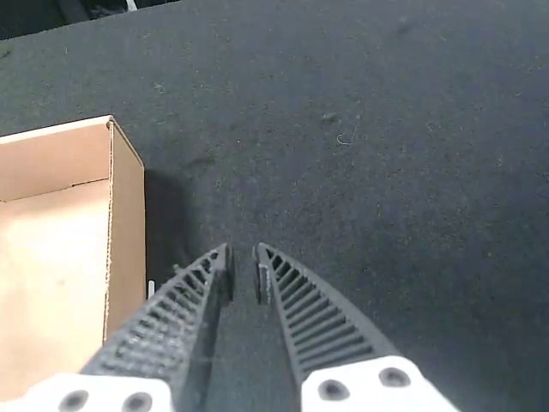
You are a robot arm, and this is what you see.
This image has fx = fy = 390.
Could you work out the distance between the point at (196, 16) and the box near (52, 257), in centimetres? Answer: I'd say 27.9 cm.
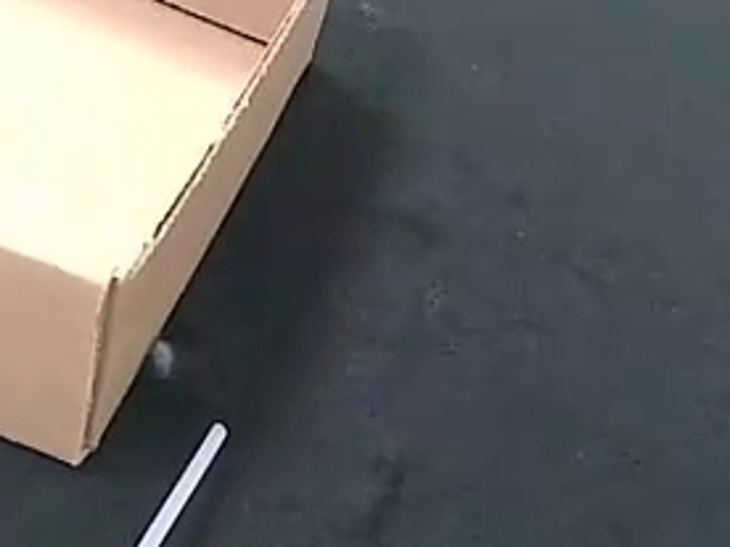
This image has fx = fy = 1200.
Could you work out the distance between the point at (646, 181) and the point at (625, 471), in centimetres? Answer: I'd say 9.1 cm.
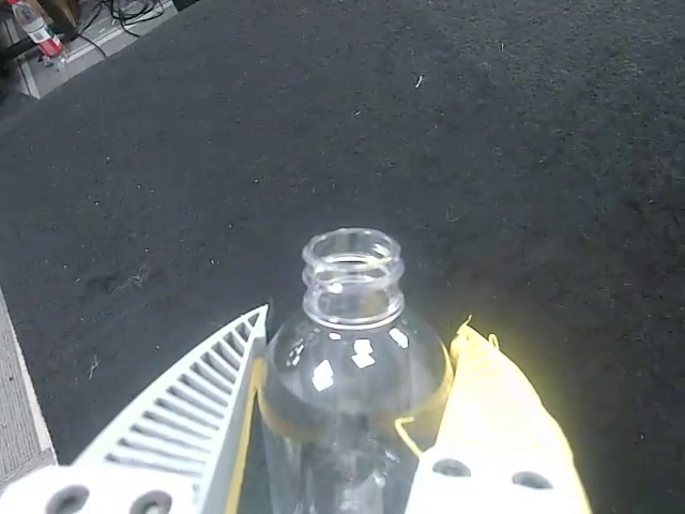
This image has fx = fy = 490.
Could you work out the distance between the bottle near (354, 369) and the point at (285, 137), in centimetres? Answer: I'd say 20.7 cm.
